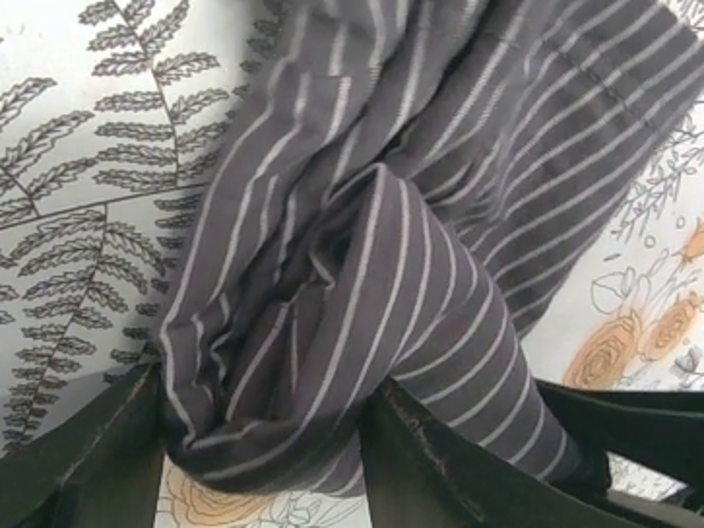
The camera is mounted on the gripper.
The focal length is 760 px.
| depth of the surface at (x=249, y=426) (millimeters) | 133 |
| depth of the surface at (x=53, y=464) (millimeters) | 89 |
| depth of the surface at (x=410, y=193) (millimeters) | 137 |
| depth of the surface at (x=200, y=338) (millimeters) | 139 |
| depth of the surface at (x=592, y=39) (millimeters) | 156 |
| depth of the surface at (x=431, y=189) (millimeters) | 148 |
